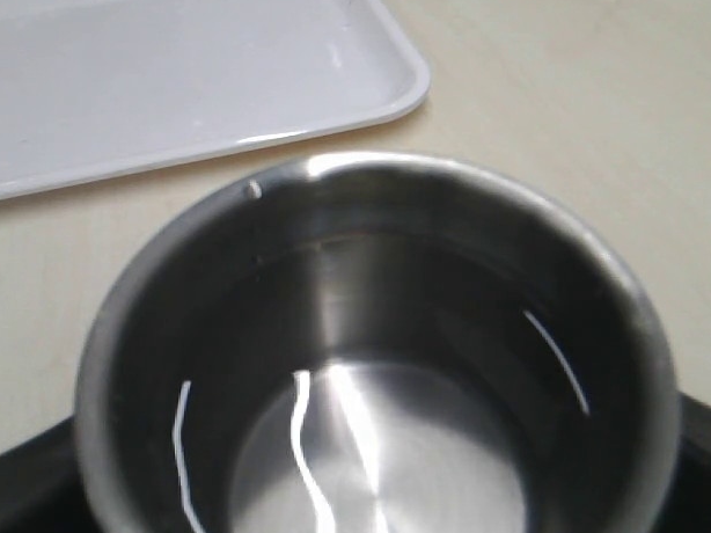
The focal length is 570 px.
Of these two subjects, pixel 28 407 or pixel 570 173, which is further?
pixel 570 173

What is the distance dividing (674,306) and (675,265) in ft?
0.055

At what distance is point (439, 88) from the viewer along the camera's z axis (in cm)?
24.6

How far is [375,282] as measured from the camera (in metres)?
0.111

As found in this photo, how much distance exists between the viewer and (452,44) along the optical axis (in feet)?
0.890

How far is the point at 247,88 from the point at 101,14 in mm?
111

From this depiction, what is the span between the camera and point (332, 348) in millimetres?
119

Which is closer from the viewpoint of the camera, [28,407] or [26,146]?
[28,407]

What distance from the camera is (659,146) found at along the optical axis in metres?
0.218

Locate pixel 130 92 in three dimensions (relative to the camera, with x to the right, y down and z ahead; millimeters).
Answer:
(-98, -76, 245)

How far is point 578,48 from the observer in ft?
0.878

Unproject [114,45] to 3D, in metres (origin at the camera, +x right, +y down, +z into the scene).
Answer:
(-0.116, -0.106, 0.272)

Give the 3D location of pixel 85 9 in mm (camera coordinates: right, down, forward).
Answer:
(-143, -136, 297)

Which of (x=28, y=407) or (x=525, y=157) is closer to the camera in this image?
(x=28, y=407)

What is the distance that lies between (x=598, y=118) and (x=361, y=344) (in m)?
0.165

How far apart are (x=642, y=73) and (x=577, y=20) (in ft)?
0.176

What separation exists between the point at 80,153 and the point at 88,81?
5.3 centimetres

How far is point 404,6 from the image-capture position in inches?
11.77

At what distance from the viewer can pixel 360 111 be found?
22.0 centimetres

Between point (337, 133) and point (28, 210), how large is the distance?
0.374ft

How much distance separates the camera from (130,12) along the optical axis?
0.295 m

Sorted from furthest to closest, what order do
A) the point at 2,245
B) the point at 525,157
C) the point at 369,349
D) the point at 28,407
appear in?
the point at 525,157
the point at 2,245
the point at 28,407
the point at 369,349

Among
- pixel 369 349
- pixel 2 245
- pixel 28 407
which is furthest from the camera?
pixel 2 245
